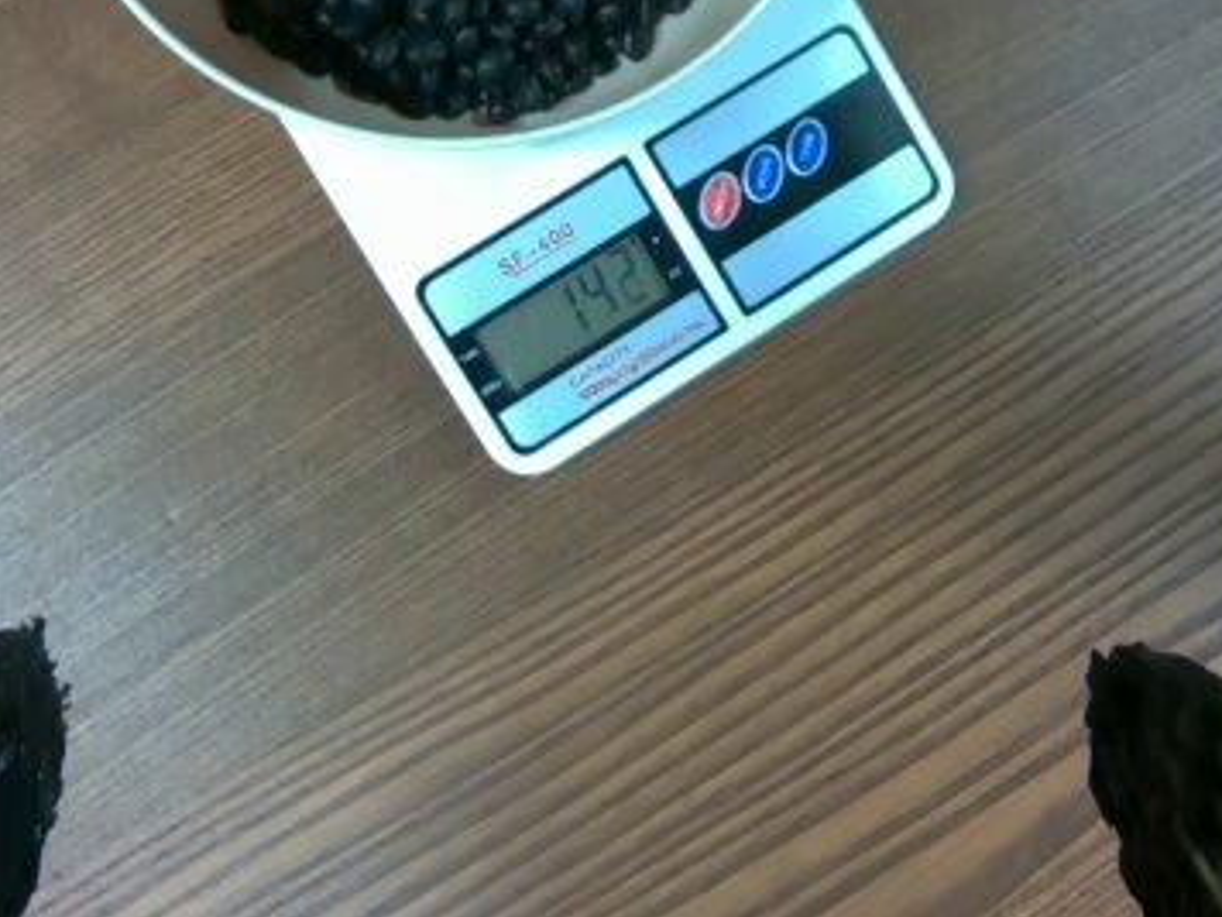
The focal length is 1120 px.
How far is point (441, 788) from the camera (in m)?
0.311
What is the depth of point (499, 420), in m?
0.301
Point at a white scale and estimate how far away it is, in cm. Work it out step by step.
Location: (750, 187)
Endpoints: (399, 311), (867, 24)
Apparent size = sqrt((867 - 399)^2 + (311 - 24)^2) = 549 px
True size ≈ 15.2 cm
Depth = focal length * true size / apparent size = 1120 * 15.2 / 549 = 31.0 cm
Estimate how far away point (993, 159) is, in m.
0.335
